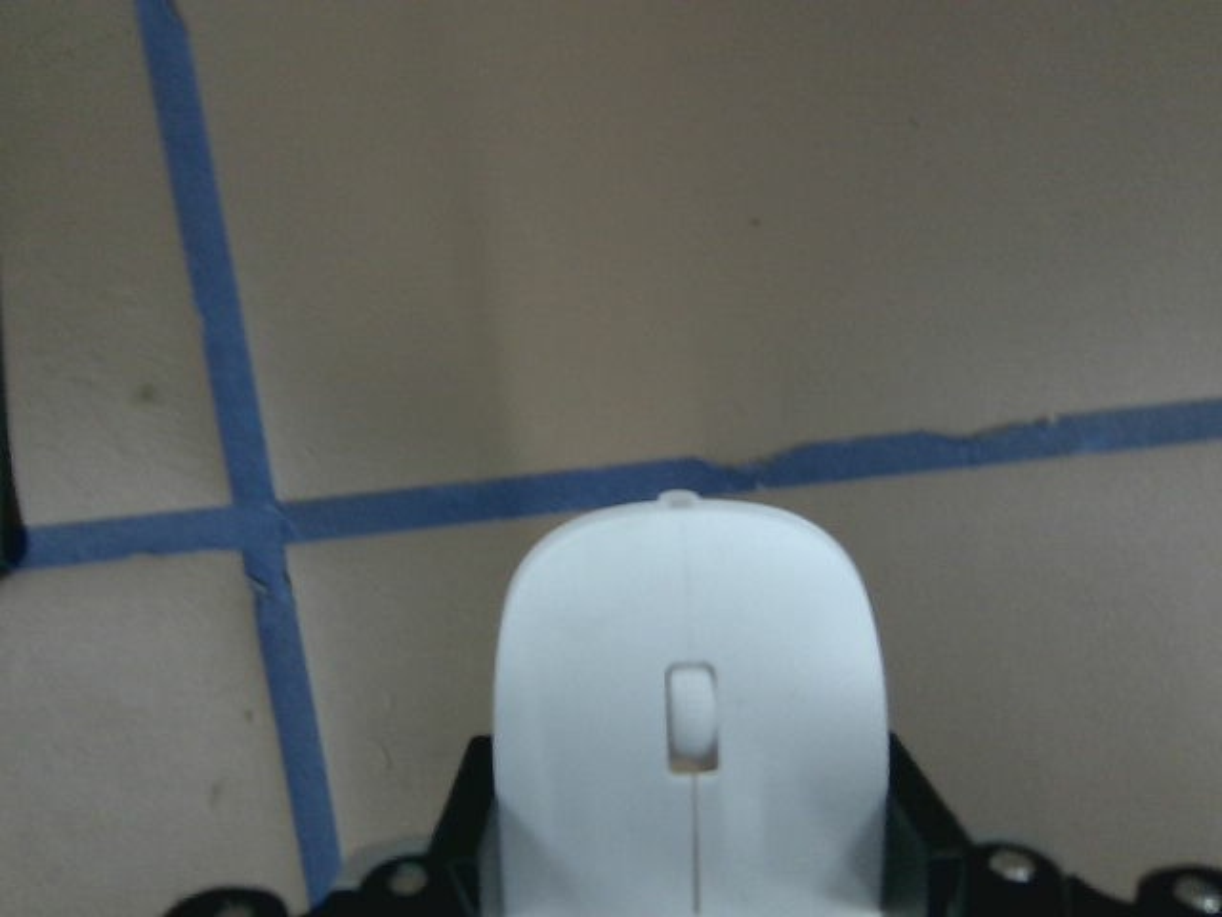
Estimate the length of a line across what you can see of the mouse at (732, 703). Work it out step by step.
Real size: about 6.1 cm
Edges: (493, 703), (884, 703)
Size in pixels = 884 - 493 = 391 px
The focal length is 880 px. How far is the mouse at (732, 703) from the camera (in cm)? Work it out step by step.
Distance from the camera = focal length * real size / size in pixels = 880 * 6.1 / 391 = 13.7 cm
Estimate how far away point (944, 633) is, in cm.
21.6
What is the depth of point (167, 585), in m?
0.206
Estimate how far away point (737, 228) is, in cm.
19.8
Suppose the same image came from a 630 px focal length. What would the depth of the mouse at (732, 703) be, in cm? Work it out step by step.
Distance from the camera = focal length * real size / size in pixels = 630 * 6.1 / 391 = 9.8 cm
